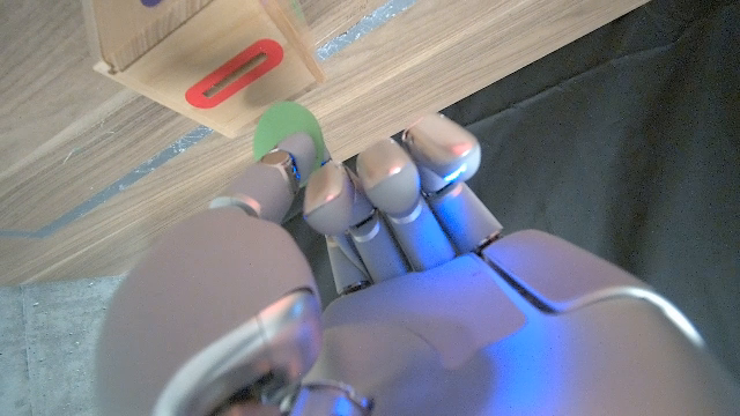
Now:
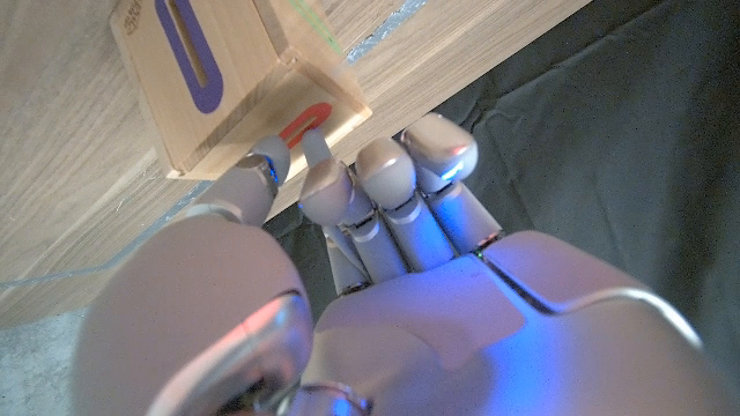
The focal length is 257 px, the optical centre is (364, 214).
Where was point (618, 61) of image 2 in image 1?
[563, 108]
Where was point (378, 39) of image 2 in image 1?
[352, 39]
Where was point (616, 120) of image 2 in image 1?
[562, 157]
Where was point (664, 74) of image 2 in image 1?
[599, 123]
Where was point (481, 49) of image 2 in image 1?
[448, 77]
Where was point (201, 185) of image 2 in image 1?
[164, 155]
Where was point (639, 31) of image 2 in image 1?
[580, 86]
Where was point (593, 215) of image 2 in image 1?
hidden
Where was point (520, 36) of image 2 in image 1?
[483, 74]
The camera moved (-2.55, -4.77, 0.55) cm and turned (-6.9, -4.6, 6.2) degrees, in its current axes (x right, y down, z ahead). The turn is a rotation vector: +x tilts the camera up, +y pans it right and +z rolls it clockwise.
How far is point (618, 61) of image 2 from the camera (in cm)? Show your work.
Same point in image 1: (563, 108)
Lens distortion: small, but non-square pixels can throw off triangulation
Estimated depth ≈ 39.6 cm
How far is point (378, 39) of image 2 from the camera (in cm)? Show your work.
Same point in image 1: (352, 39)
Lens distortion: small, but non-square pixels can throw off triangulation
Estimated depth ≈ 25.0 cm
